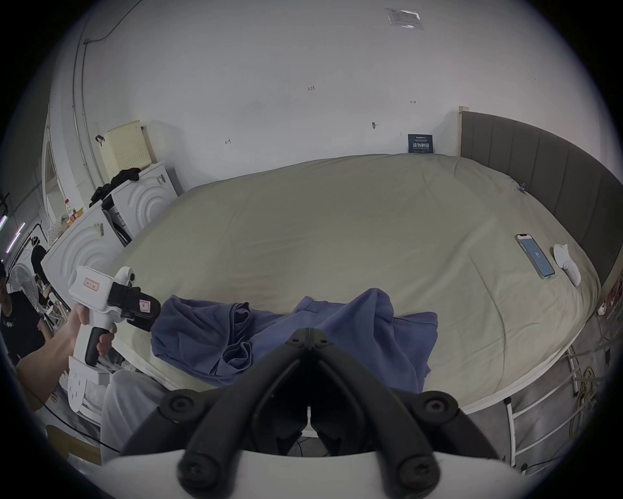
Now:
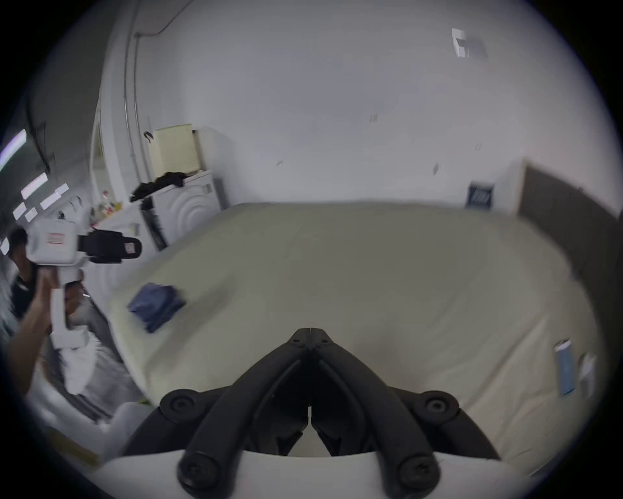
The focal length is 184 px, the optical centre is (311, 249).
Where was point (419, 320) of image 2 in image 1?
[364, 227]
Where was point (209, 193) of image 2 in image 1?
[163, 183]
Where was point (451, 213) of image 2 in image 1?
[391, 159]
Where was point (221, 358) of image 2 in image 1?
[195, 294]
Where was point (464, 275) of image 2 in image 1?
[403, 195]
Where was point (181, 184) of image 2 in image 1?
[137, 178]
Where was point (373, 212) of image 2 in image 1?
[318, 167]
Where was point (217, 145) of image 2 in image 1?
[166, 136]
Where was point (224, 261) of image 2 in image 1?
[188, 229]
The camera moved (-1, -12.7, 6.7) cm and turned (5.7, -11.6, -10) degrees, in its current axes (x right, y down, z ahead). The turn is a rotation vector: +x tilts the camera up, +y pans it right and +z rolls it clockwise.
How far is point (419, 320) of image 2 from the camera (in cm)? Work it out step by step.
Match in image 1: (364, 227)
Lens distortion: too large to triangulate
Estimated depth ≈ 31.8 cm
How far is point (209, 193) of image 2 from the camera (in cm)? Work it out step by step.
Match in image 1: (163, 183)
Lens distortion: too large to triangulate
Estimated depth ≈ 126.8 cm
